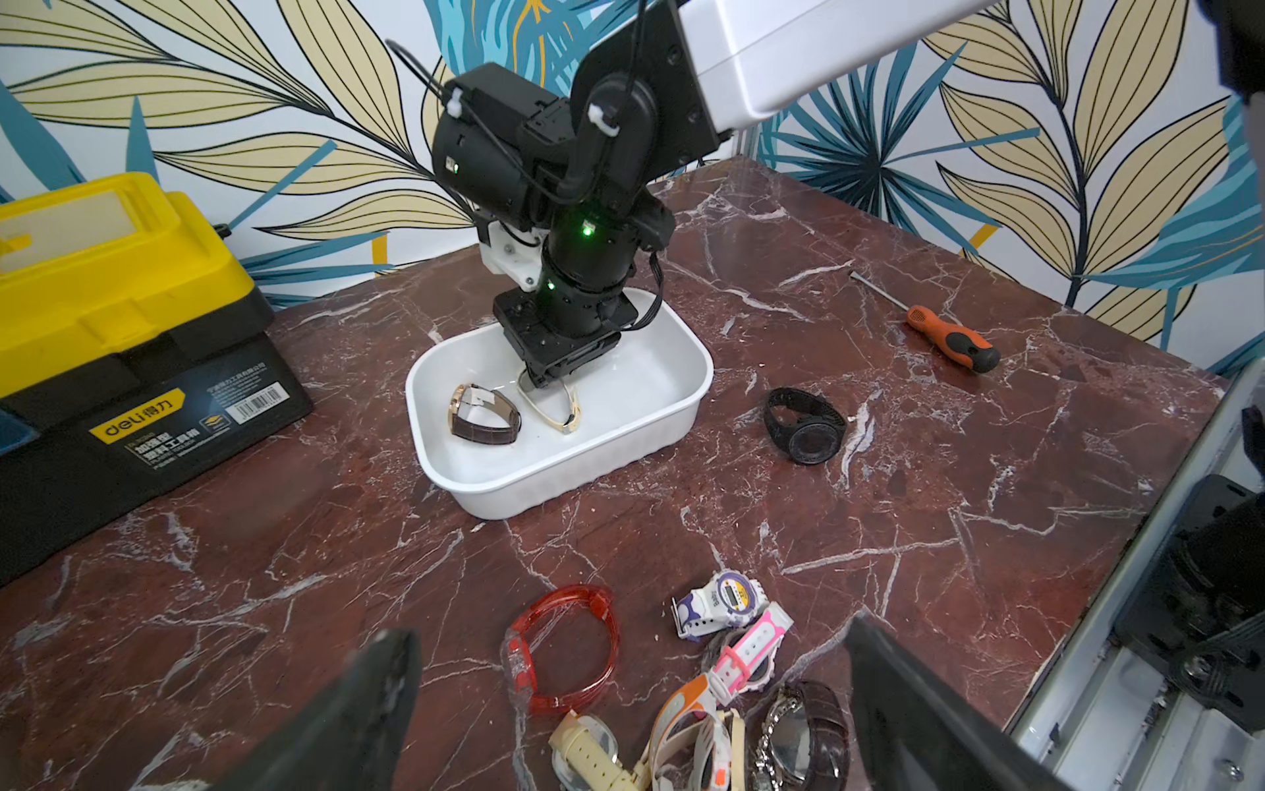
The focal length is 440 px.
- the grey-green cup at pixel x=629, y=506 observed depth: Not in this picture.
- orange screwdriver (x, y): x=952, y=339
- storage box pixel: x=560, y=473
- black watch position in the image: x=803, y=428
